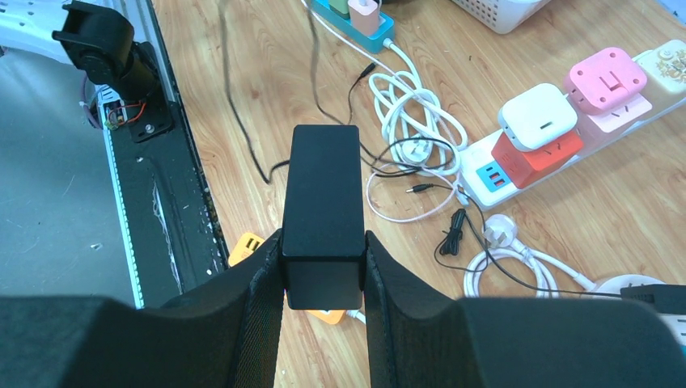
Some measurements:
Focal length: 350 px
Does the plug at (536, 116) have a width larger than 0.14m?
no
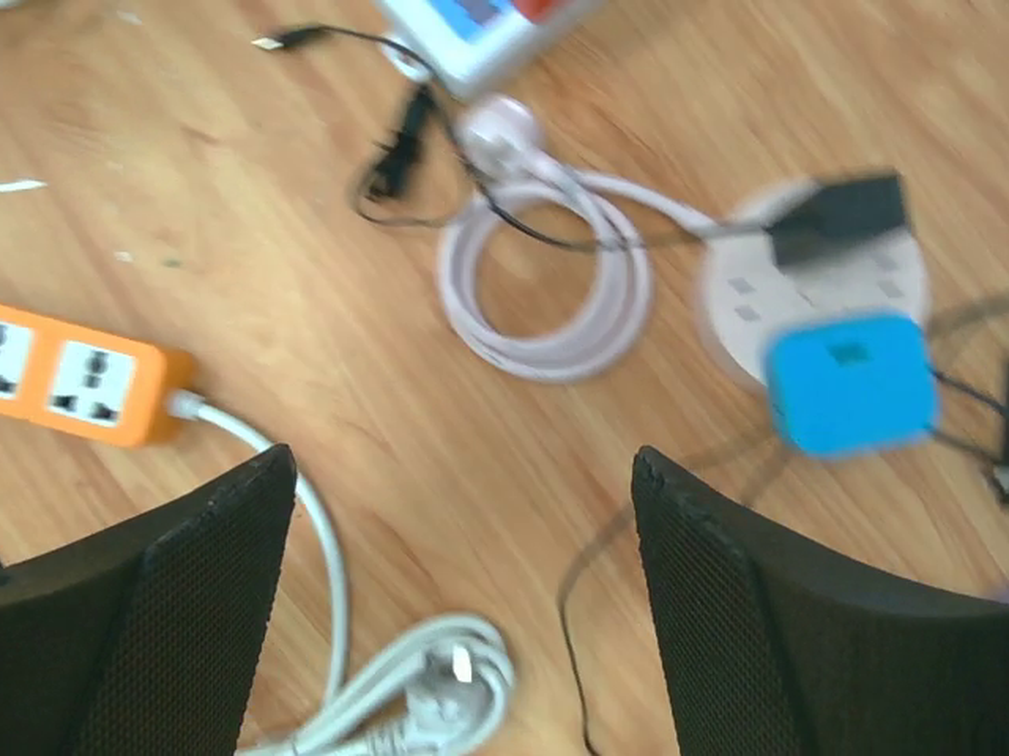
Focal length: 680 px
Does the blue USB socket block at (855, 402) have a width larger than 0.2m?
no
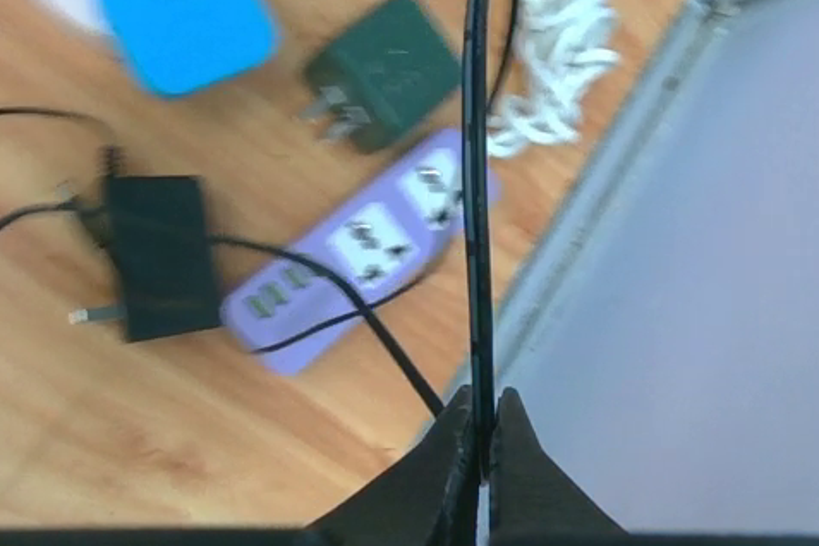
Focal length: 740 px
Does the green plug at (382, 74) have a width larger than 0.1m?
no
